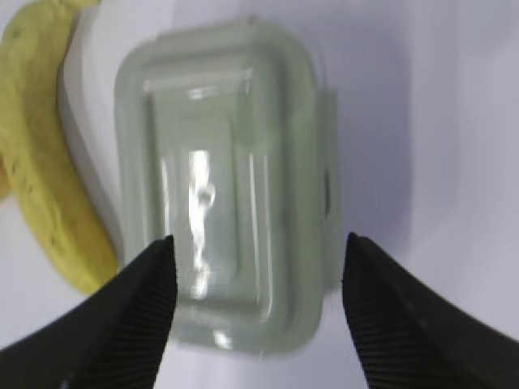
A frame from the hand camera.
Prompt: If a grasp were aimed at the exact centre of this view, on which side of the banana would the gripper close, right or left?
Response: Right.

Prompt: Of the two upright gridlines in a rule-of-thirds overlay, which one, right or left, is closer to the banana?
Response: Left.

